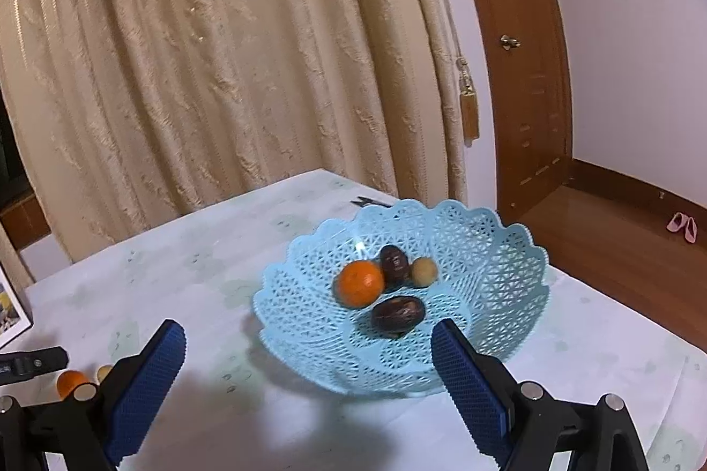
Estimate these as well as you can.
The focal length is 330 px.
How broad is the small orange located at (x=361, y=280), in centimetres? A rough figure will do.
4
